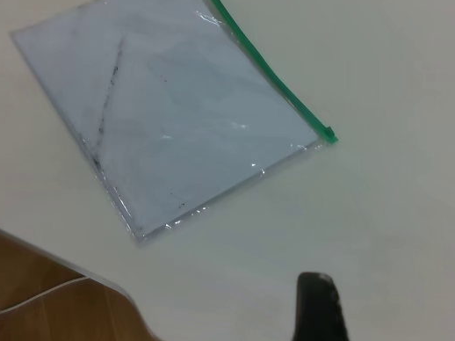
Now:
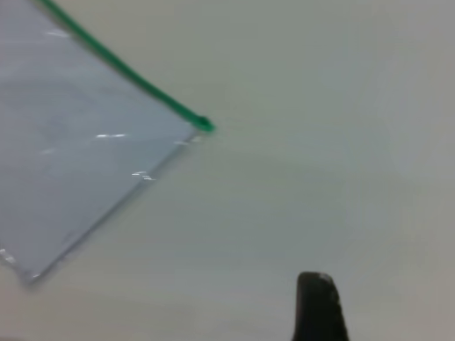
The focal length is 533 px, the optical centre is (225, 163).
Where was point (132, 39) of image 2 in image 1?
[277, 39]
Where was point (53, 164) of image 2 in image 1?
[181, 138]
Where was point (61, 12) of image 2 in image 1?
[218, 2]
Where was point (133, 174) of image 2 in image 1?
[250, 165]
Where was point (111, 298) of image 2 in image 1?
[207, 273]
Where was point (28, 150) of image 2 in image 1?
[163, 120]
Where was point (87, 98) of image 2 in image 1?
[224, 86]
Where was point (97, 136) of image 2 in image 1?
[226, 122]
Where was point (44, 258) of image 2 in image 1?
[156, 220]
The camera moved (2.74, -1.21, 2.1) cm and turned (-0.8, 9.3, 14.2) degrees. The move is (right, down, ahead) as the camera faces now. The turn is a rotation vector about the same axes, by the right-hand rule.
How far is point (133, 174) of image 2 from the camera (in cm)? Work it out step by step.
In image 1: (250, 165)
Lens distortion: small
Corrected for the turn = (250, 165) rotated by (0.8, -9.3, -14.2) degrees = (163, 162)
Shift in x = 163 - 133 = 30 px
Pixels from centre = 163 - 225 = -62 px
Depth = (focal length · move right - pixels from centre · move ahead) / shift = (533 · 2.74 - (-62) · 2.1) / 30 = (1460.42 - (-130.2)) / 30 = 1590.62 / 30 = 53.0 cm
